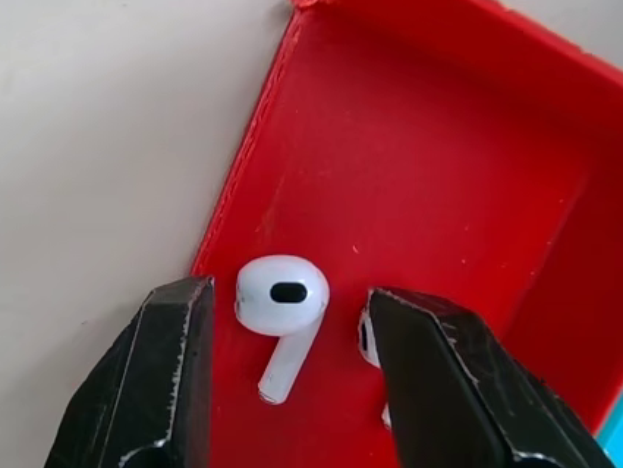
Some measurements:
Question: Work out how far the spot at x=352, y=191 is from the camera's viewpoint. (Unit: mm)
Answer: Looks like 112 millimeters.

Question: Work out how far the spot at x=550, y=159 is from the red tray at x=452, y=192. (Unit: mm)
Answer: About 21 millimeters apart.

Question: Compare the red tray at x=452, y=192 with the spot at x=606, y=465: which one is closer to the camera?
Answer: The closer one is the spot at x=606, y=465.

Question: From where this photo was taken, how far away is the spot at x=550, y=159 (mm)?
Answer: About 121 millimeters.

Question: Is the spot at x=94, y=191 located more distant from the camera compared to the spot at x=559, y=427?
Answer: Yes

